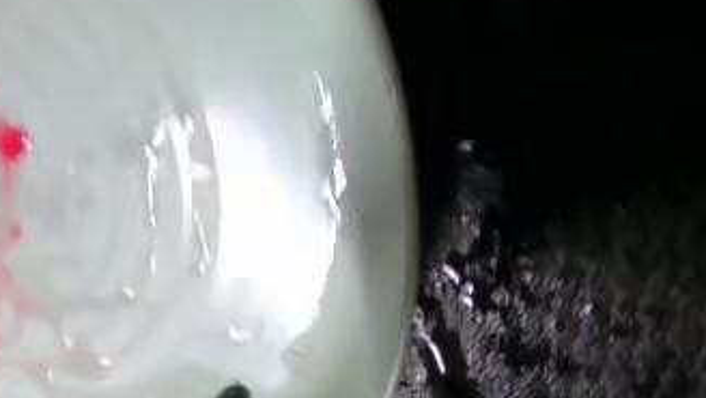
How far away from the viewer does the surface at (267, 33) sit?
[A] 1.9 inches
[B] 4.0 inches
[B] 4.0 inches

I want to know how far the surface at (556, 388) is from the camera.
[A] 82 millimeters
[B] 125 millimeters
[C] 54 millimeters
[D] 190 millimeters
[B] 125 millimeters

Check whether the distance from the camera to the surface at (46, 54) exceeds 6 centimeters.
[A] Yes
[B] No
[A] Yes

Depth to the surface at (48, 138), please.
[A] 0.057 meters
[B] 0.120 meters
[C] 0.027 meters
[B] 0.120 meters

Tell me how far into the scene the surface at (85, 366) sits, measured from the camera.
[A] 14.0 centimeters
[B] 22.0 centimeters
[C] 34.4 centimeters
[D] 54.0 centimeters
[A] 14.0 centimeters

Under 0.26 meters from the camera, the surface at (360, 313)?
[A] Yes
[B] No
[A] Yes

